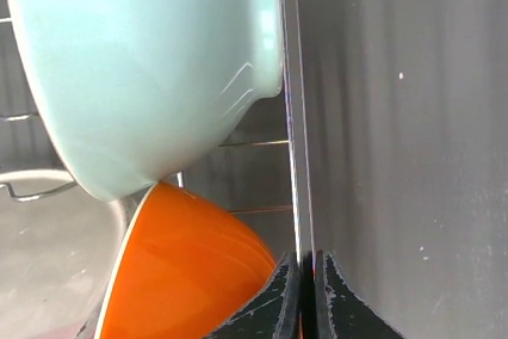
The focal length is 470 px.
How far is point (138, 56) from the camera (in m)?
0.119
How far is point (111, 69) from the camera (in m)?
0.118
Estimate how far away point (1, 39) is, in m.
0.263
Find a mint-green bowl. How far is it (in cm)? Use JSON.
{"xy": [146, 8], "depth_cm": 11.7}
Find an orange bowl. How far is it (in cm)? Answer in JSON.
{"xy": [191, 264], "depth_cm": 13.3}
